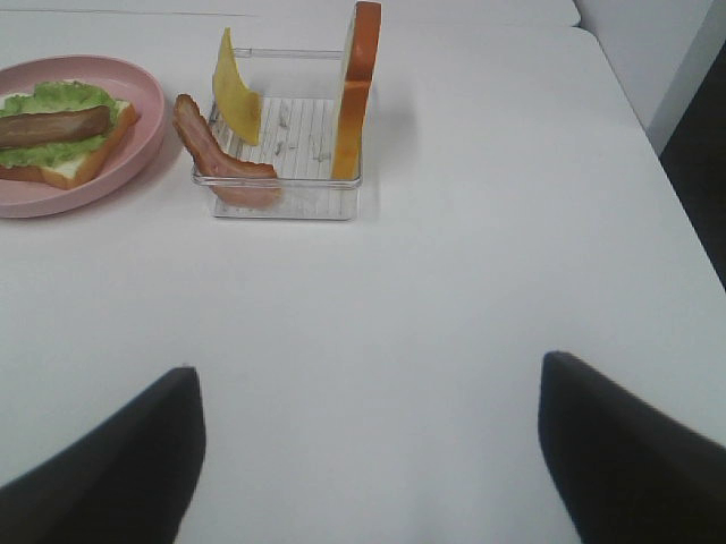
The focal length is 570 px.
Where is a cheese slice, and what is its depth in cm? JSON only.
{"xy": [238, 102], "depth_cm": 53.2}
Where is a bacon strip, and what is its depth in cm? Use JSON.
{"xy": [212, 161], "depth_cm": 45.0}
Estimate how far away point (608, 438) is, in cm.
9.2
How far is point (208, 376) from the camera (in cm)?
37.9
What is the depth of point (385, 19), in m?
0.677
